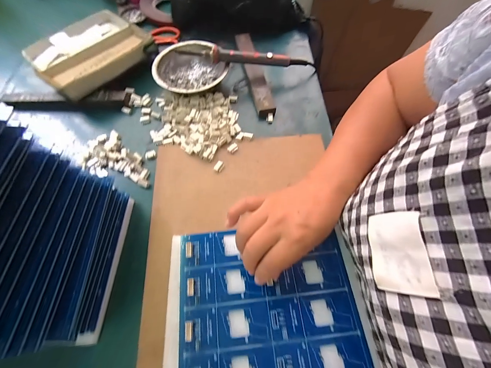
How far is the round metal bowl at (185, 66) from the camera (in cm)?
40.2
